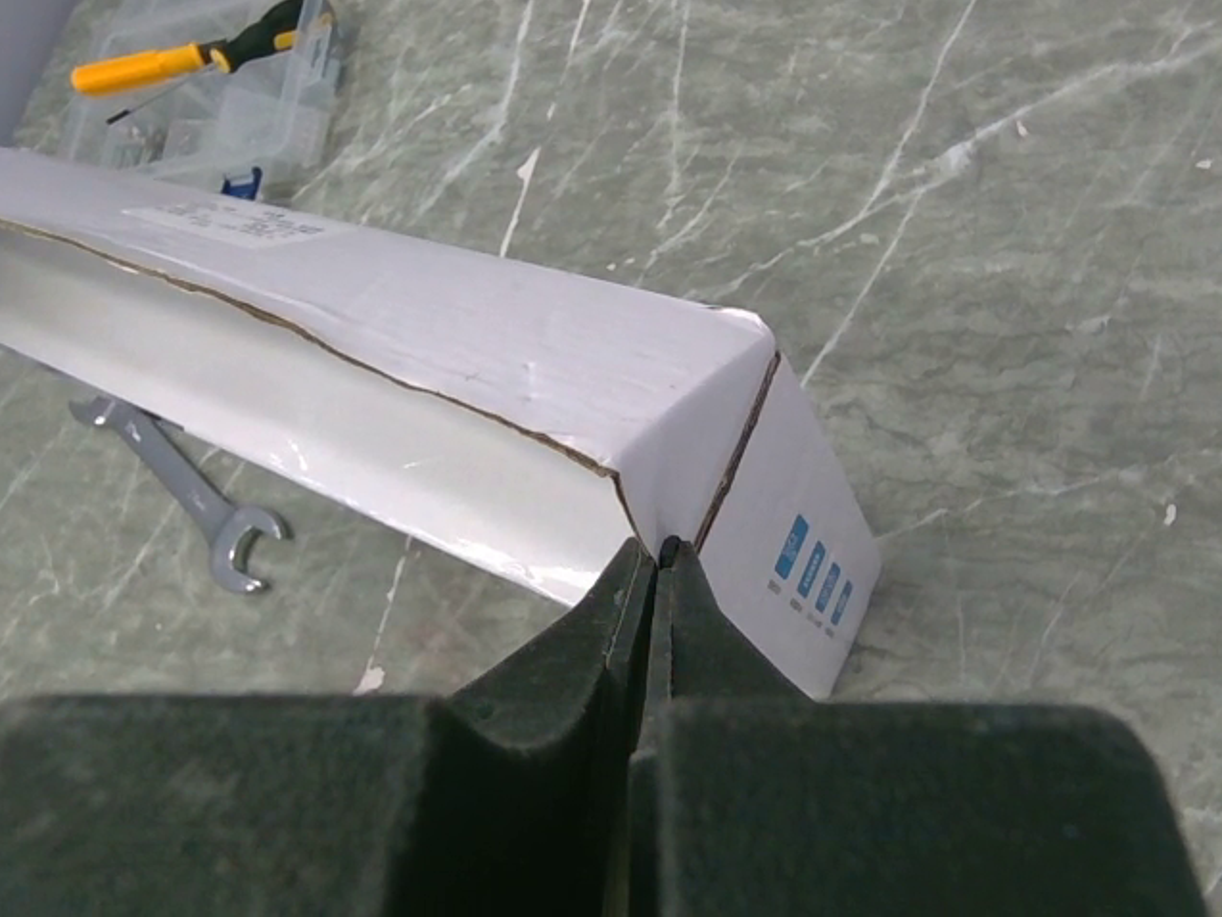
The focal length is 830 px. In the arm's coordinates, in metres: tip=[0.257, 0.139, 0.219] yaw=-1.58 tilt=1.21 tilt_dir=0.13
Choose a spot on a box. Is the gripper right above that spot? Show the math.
Box: pixel (541, 413)
Where the gripper would land: (840, 642)
Offset right in the picture ≈ -0.011 m
Offset up in the picture ≈ 0.021 m
Picture right, in the arm's axes = (cos(yaw), sin(yaw)) = (cos(-1.58), sin(-1.58)) = (-0.009, -1.000)
Picture up, in the arm's axes = (-sin(yaw), cos(yaw)) = (1.000, -0.009)
Move = offset right × picture right + offset up × picture up = -0.011 × (-0.009, -1.000) + 0.021 × (1.000, -0.009) = (0.021, 0.011) m
New position = tip + move = (0.257, 0.139) + (0.021, 0.011) = (0.278, 0.150) m
Length of the move = √(0.021² + 0.011²) = 0.024 m
Lined up (within 0.02 m)? 0.024 ≥ 0.02, so no
